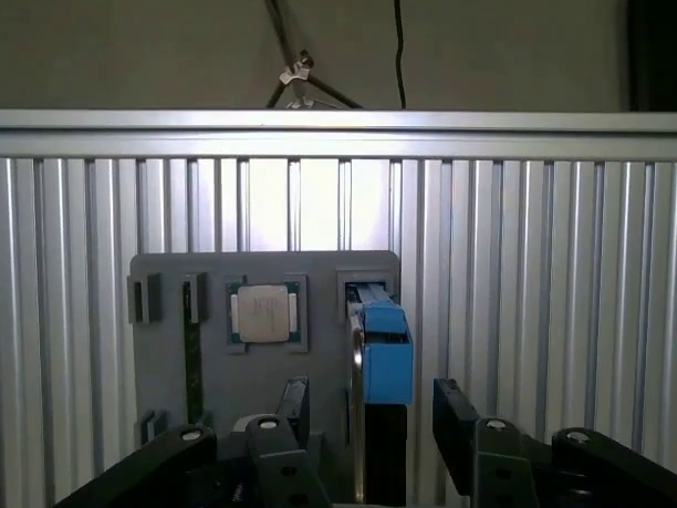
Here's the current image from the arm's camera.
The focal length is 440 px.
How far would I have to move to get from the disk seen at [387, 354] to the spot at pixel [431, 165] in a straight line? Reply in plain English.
The estimated distance from the spot at pixel [431, 165] to the disk seen at [387, 354] is 19.6 centimetres.
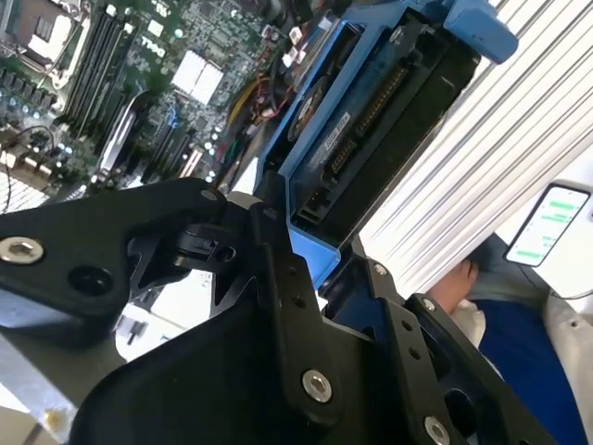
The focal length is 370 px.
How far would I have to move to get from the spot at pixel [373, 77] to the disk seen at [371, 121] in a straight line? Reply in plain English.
The estimated distance from the disk seen at [371, 121] to the spot at pixel [373, 77] is 1.5 centimetres.
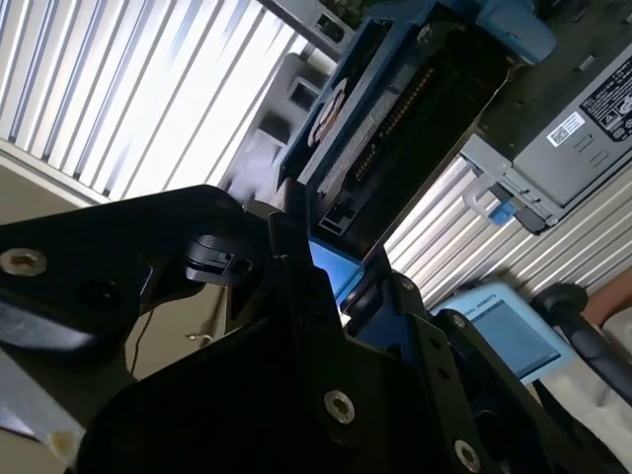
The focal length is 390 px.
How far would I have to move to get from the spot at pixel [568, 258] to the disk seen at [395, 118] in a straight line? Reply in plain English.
The estimated distance from the disk seen at [395, 118] to the spot at pixel [568, 258] is 54.4 centimetres.
